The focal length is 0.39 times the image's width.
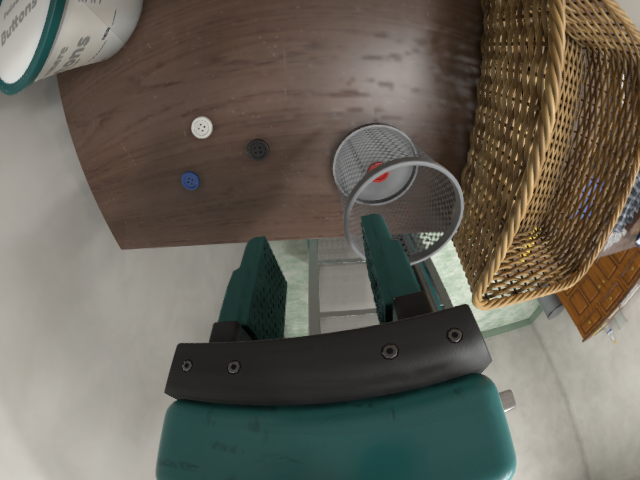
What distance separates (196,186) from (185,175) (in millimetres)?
17

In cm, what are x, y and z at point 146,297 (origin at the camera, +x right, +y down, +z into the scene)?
(-33.6, 11.1, 39.3)

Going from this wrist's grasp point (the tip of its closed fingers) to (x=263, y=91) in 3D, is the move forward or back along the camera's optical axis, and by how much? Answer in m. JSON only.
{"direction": "forward", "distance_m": 0.049}

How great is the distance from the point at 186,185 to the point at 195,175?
0.02m

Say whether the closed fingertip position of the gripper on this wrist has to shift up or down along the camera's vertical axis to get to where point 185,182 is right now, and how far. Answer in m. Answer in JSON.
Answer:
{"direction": "up", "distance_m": 0.066}

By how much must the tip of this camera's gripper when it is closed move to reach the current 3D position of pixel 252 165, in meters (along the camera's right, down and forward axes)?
(-0.064, -0.078, 0.092)

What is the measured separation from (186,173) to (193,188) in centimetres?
1.8

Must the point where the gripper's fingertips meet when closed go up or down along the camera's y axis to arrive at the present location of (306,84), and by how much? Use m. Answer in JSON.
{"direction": "up", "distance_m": 0.136}

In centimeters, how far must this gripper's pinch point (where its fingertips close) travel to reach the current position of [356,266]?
91.6

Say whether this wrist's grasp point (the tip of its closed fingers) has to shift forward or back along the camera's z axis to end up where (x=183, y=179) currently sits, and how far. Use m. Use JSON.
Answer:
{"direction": "forward", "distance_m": 0.092}

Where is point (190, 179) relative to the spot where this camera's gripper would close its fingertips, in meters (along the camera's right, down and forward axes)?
(-0.132, -0.069, 0.094)

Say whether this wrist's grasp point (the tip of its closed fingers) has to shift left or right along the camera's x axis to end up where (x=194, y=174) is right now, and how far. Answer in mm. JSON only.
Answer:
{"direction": "left", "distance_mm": 125}

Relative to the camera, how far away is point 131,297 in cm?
34.8

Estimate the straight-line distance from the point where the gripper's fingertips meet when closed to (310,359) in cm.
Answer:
7.5

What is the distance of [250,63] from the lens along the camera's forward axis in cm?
16.4

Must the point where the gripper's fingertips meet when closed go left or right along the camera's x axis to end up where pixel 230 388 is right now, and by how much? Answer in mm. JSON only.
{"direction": "left", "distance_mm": 24}

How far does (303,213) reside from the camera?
260 millimetres

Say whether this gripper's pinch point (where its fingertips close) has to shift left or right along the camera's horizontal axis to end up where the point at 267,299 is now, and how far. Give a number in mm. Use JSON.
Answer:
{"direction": "left", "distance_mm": 23}

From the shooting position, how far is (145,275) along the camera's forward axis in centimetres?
39.8

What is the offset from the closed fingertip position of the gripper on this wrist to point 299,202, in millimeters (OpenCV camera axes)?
(-21, -45, 120)
